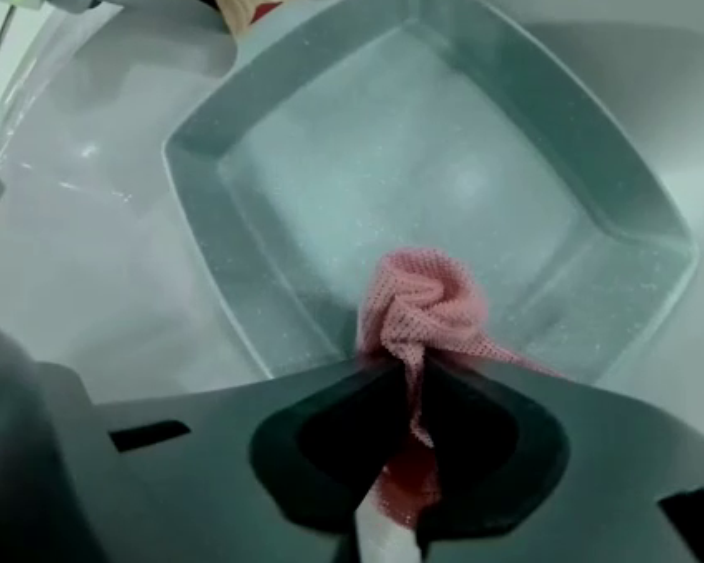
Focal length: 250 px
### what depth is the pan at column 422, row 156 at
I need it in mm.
105mm

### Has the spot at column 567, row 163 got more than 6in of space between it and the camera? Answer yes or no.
no

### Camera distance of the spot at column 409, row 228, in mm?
111mm

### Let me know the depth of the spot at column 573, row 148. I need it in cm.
7.4cm

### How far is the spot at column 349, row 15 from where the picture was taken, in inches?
3.3in

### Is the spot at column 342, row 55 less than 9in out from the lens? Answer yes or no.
yes

